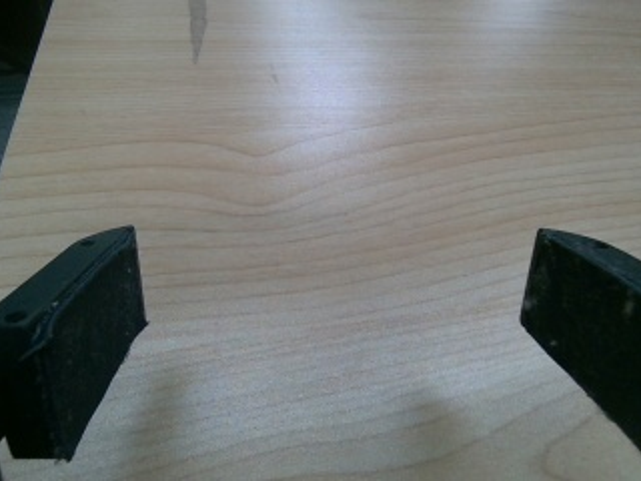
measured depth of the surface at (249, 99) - 0.203m.
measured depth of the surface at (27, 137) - 0.172m.
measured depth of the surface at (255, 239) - 0.154m.
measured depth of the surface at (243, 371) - 0.125m.
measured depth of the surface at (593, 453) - 0.123m.
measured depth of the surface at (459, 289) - 0.151m.
